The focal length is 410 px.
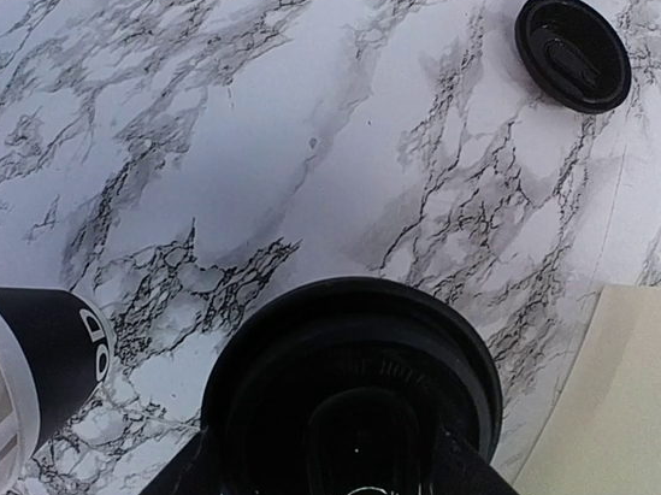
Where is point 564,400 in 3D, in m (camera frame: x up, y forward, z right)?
(-0.099, 0.221, 0.151)

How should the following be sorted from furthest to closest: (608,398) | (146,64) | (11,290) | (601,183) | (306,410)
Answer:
(601,183) → (146,64) → (608,398) → (11,290) → (306,410)

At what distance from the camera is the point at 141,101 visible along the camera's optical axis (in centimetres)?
20.9

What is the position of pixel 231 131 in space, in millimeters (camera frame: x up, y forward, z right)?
(63, 213, -54)

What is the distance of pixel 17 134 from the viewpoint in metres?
0.202

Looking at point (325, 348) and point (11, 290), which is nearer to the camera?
point (325, 348)

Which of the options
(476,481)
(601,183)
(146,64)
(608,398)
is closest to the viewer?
(476,481)

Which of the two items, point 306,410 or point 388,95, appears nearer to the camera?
point 306,410

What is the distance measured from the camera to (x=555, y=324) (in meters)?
0.226

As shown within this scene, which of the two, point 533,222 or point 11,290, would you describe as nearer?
point 11,290

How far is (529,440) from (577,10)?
0.290 m

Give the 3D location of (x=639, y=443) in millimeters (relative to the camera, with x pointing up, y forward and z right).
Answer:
(-97, 145, 153)

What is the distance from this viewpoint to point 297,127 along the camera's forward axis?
21.6cm

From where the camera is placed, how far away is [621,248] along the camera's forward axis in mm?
231

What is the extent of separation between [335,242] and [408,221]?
0.042m

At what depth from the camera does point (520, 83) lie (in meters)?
0.227

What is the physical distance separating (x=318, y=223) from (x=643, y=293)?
196 millimetres

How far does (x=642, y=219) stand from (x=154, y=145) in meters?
0.326

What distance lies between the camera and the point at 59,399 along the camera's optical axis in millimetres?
134

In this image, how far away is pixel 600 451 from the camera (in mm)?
168

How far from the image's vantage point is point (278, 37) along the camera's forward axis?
0.216 m

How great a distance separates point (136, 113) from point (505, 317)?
246mm

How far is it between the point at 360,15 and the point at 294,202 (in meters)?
0.124
